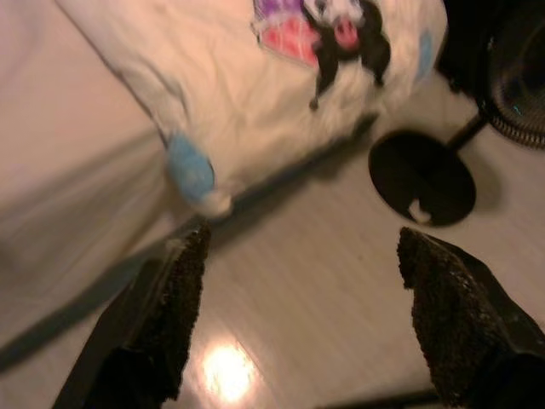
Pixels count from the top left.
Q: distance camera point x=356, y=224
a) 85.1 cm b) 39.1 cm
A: a) 85.1 cm
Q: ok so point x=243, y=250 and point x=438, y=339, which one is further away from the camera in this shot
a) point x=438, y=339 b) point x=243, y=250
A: b) point x=243, y=250
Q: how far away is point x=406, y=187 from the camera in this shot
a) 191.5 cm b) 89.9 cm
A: b) 89.9 cm
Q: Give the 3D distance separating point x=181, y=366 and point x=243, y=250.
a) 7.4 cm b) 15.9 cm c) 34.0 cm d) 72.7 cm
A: d) 72.7 cm
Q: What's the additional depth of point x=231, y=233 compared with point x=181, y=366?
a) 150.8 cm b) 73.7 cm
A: b) 73.7 cm
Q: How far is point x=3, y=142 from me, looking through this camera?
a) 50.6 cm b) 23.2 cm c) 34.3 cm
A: c) 34.3 cm
